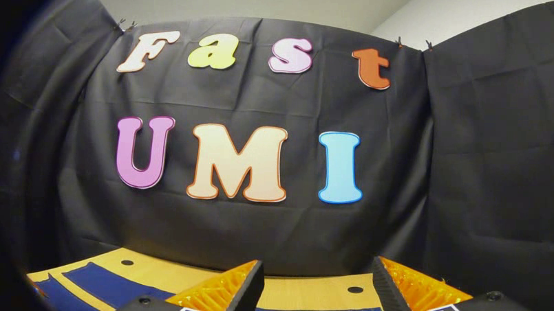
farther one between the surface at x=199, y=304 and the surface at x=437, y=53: The surface at x=437, y=53.
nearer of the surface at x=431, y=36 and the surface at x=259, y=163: The surface at x=259, y=163.
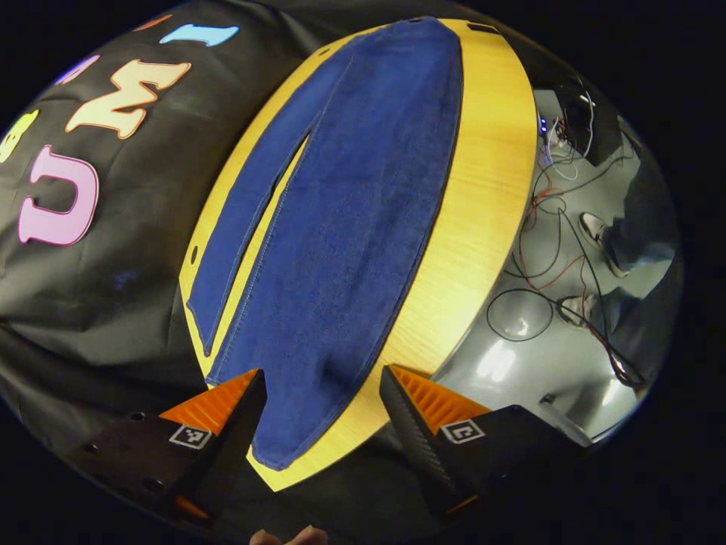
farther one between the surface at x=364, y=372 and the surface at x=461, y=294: The surface at x=364, y=372.
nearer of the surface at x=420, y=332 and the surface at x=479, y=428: The surface at x=479, y=428.
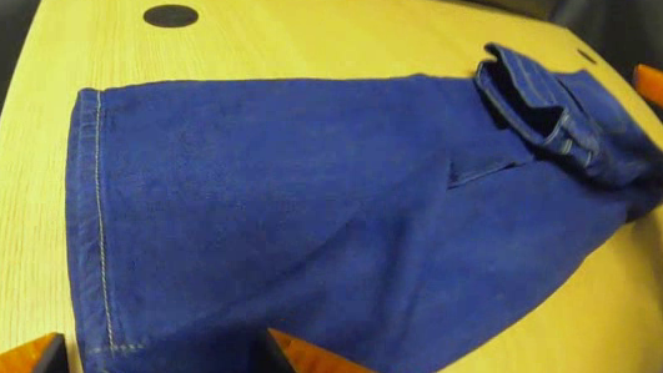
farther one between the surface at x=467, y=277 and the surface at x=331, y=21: The surface at x=331, y=21.
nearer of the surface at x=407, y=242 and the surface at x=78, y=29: The surface at x=407, y=242.
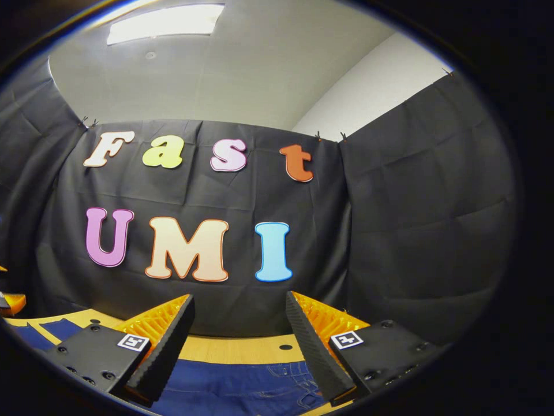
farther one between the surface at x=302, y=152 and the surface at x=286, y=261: The surface at x=302, y=152.
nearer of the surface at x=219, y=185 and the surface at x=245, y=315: The surface at x=245, y=315.
